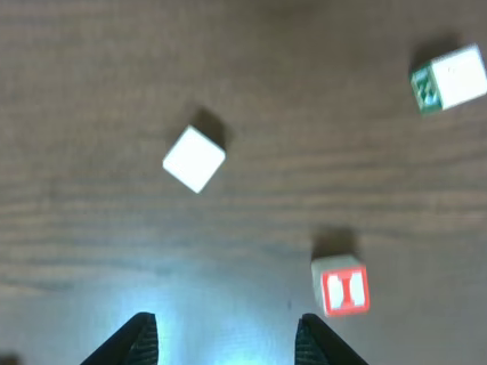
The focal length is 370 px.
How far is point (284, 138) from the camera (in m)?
0.264
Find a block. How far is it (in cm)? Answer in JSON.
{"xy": [195, 155], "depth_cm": 23.5}
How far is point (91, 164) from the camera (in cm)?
26.6
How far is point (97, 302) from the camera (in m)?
0.276
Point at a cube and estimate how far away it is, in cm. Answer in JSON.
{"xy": [338, 270], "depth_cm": 24.4}
